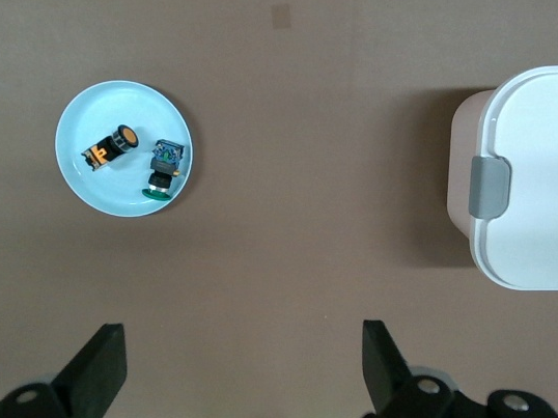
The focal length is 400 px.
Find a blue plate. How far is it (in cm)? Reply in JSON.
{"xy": [108, 105], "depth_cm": 54.5}
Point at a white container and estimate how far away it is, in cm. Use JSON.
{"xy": [525, 137], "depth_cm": 39.9}
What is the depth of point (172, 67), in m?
0.536
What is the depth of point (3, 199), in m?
0.573
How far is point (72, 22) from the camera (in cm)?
52.4
